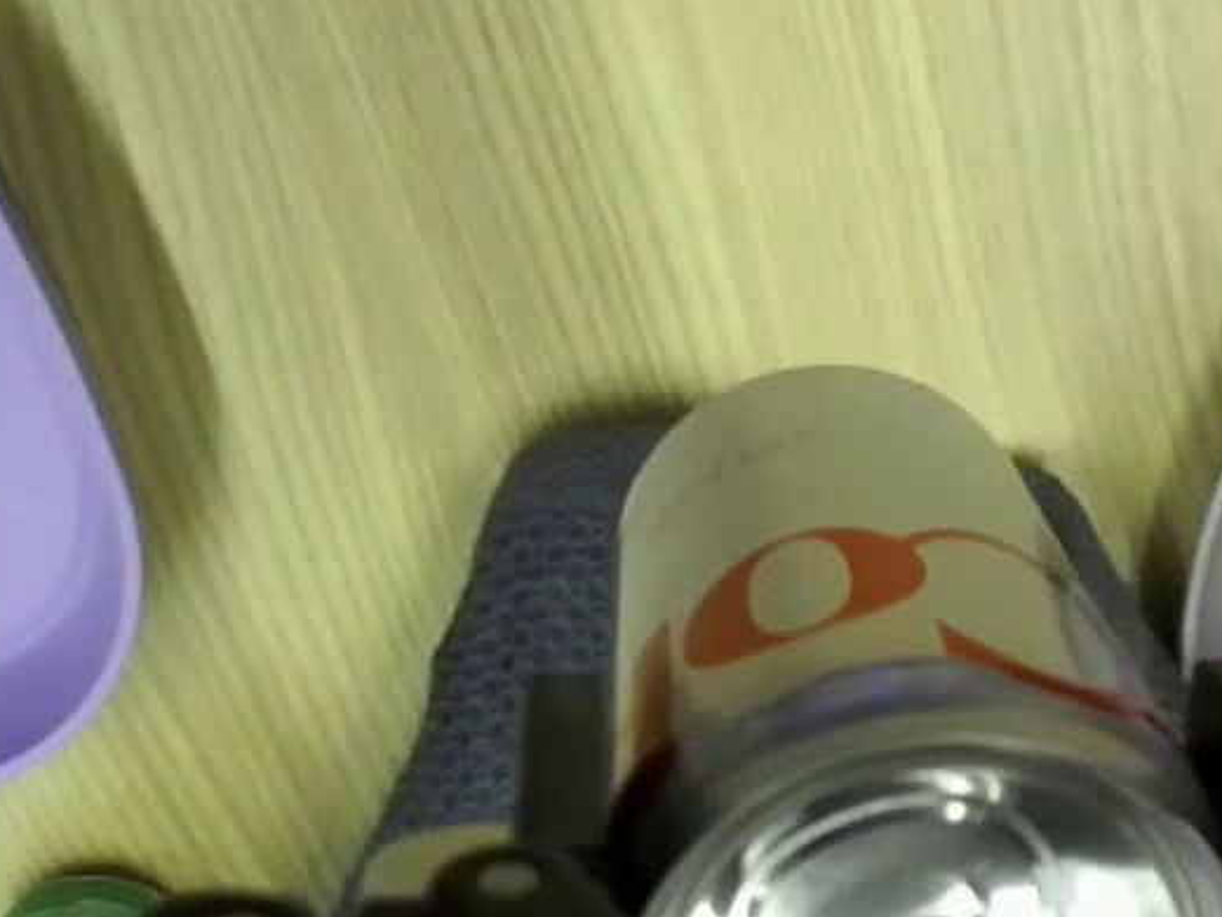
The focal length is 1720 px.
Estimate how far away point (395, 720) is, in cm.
39.9
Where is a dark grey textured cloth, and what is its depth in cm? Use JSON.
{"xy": [534, 607], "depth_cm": 35.2}
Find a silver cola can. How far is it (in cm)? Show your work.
Position in the image: (910, 814)
Opposite edges: (638, 868), (1147, 699)
Span in pixels = sqrt((1147 - 638)^2 + (868 - 699)^2) = 536 px
Physical span: about 4.8 cm
Distance from the camera = focal length * physical span / span in pixels = 1720 * 4.8 / 536 = 15.4 cm
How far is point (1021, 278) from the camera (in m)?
0.350
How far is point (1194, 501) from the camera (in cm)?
36.9
